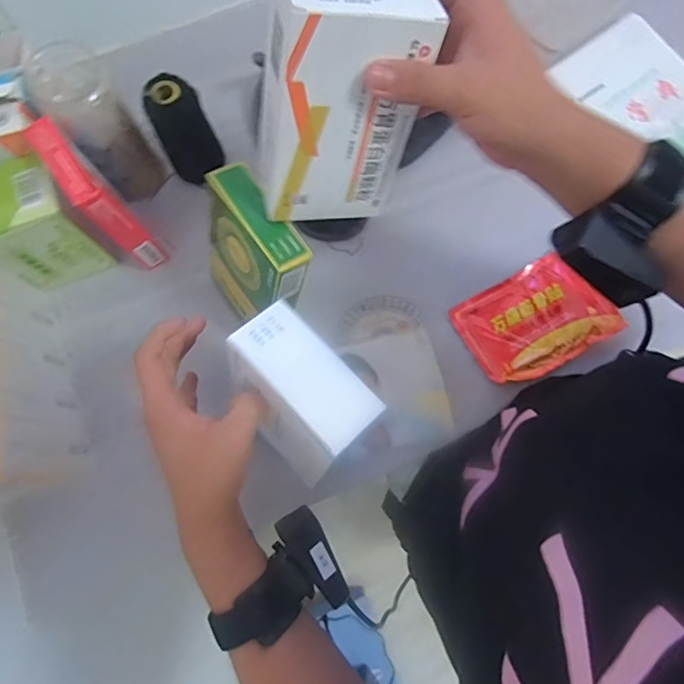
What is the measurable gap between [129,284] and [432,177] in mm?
325

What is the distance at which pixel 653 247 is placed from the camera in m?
0.31

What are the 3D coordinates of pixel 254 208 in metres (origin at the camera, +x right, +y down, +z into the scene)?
(-0.063, -0.097, 0.372)

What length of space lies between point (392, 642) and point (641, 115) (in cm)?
113.9

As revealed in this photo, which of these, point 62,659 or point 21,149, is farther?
point 62,659

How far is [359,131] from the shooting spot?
0.32 metres

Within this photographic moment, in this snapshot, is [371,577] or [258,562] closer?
[258,562]

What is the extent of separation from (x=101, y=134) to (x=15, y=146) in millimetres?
66

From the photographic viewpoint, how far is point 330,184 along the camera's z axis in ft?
1.15

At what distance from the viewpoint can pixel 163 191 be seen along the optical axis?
53.5 centimetres

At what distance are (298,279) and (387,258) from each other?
147mm

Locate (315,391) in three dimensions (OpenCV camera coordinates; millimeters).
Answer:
(-17, 32, 334)

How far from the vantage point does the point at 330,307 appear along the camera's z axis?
0.50 meters

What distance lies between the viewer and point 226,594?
33.6 centimetres

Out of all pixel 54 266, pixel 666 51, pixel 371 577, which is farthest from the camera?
pixel 371 577

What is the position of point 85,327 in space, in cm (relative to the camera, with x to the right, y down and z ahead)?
(-25.3, -1.4, 50.7)

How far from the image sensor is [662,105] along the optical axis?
1.772 feet

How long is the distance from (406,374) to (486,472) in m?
0.12

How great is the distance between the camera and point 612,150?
0.998 ft

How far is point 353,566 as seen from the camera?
1.25m

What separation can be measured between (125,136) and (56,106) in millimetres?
68

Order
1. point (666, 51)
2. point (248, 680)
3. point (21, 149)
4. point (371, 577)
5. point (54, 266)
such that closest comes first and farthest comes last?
point (248, 680)
point (21, 149)
point (54, 266)
point (666, 51)
point (371, 577)

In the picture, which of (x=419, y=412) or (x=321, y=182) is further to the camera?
(x=419, y=412)
